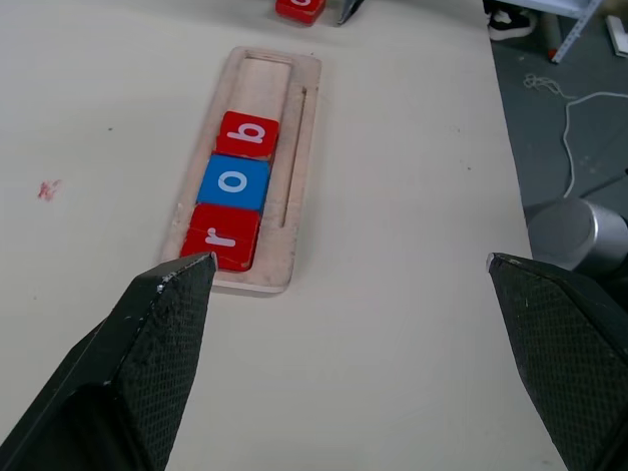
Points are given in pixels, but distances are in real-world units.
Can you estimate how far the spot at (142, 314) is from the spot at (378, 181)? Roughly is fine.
Best guess: 0.17 m.

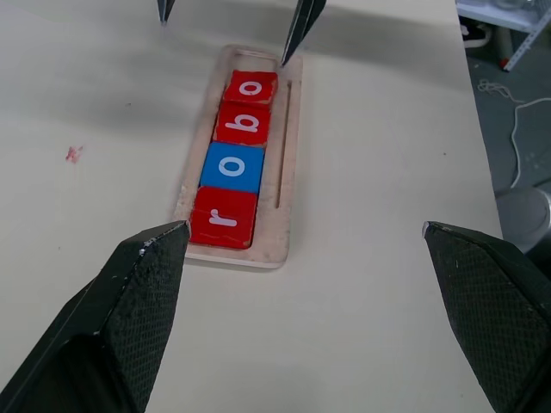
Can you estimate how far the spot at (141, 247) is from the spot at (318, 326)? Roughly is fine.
Best guess: 0.10 m.

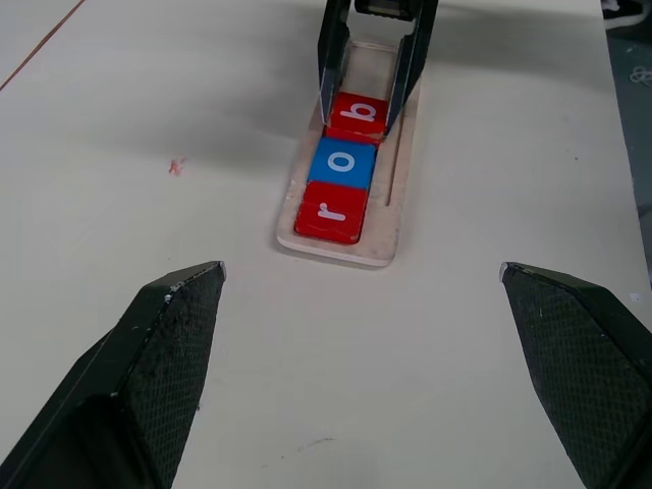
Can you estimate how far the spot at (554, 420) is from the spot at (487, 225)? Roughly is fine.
Best guess: 0.13 m.

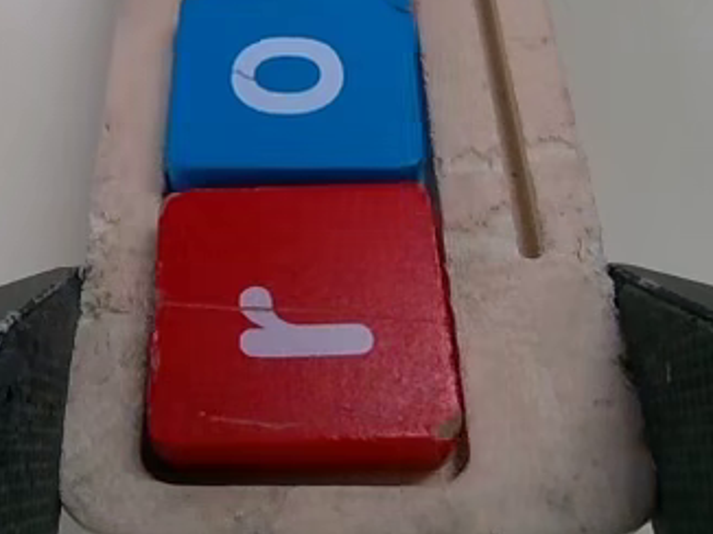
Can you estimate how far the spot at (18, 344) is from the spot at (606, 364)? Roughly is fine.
Best guess: 0.06 m.

